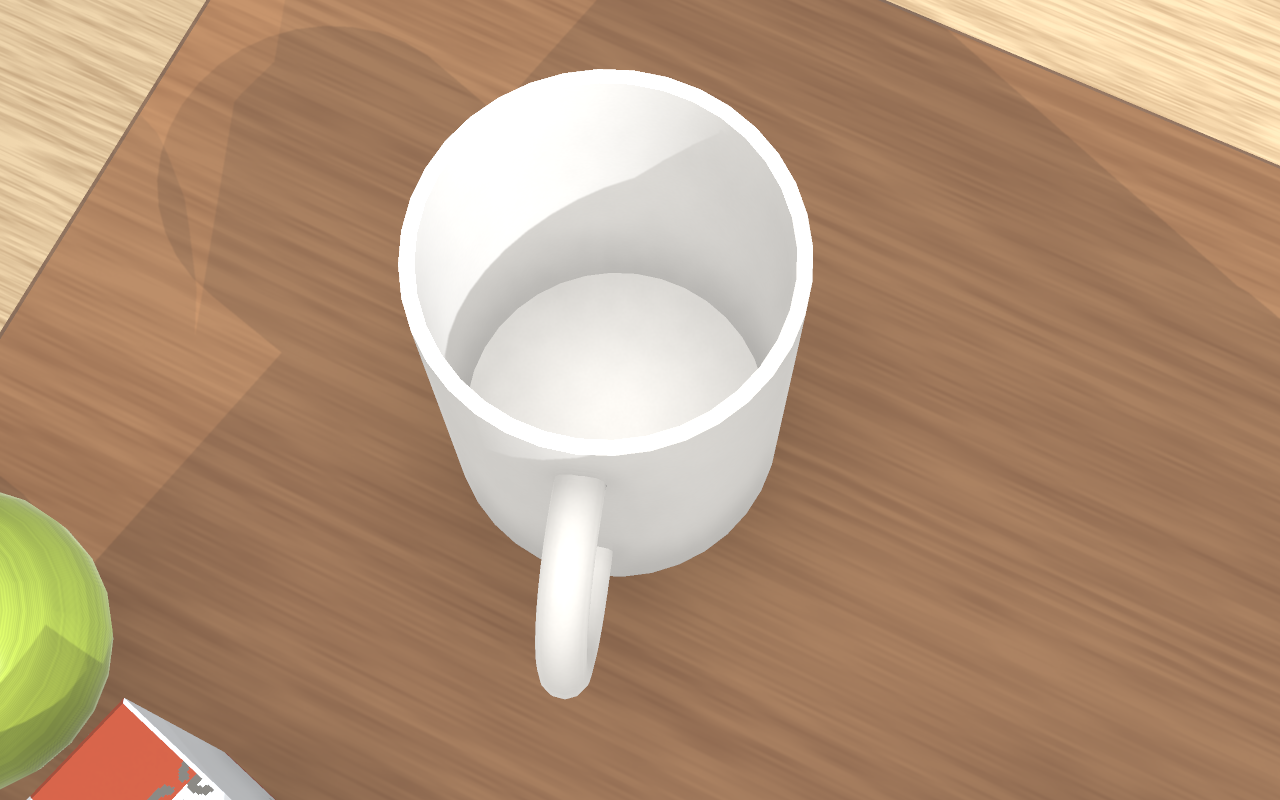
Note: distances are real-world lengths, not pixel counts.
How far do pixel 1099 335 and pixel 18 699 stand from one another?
0.851 ft

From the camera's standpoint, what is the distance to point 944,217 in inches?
18.16

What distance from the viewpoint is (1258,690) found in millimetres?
426

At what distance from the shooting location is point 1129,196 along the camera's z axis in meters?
0.46

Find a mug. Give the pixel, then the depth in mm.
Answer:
[607, 327], 449 mm

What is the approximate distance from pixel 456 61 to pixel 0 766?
204 millimetres

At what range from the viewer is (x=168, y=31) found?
1.16 metres

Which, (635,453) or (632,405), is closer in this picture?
(635,453)

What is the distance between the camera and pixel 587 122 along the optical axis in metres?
0.37

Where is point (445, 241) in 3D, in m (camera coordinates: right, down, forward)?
(-0.039, -0.032, 0.376)

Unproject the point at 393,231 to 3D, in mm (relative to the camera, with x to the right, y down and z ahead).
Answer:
(-61, -42, 461)

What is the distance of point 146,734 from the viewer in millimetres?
338

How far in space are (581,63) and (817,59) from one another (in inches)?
2.36

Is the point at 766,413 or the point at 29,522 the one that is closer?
the point at 766,413

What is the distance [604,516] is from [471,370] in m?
0.08

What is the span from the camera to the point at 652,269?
44.8cm

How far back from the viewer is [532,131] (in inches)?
14.59

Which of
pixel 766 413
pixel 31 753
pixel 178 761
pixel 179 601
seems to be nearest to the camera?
pixel 178 761
